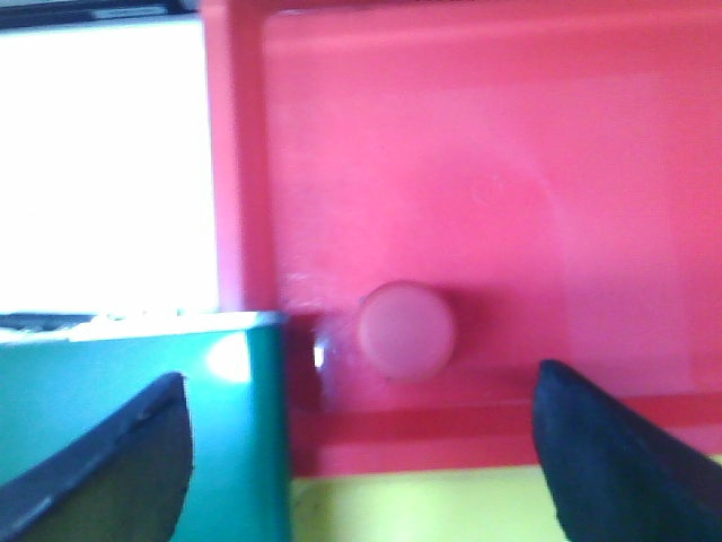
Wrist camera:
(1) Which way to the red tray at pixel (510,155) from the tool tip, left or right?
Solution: right
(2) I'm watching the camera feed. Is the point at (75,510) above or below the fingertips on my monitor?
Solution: below
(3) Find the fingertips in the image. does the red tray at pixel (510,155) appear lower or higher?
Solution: higher
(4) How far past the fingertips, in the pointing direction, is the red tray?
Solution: 19.4 cm
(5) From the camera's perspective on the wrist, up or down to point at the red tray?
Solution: up
